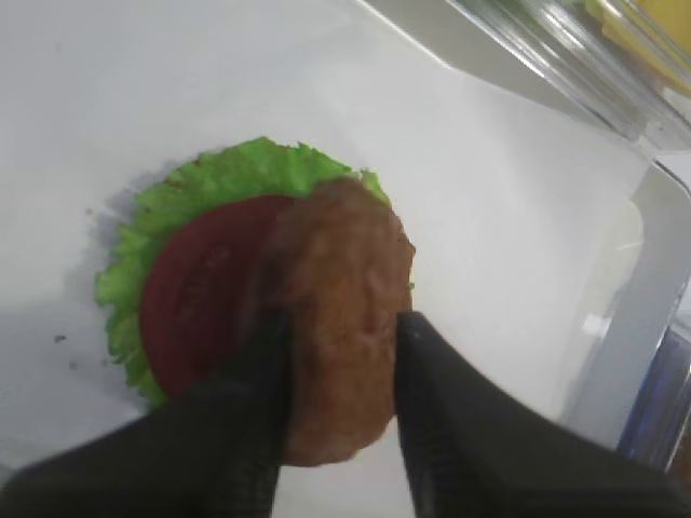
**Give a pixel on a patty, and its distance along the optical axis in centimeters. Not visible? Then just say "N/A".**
(340, 271), 12.3 centimeters

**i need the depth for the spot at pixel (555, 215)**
26.1 centimeters

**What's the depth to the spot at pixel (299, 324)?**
11.9 centimeters

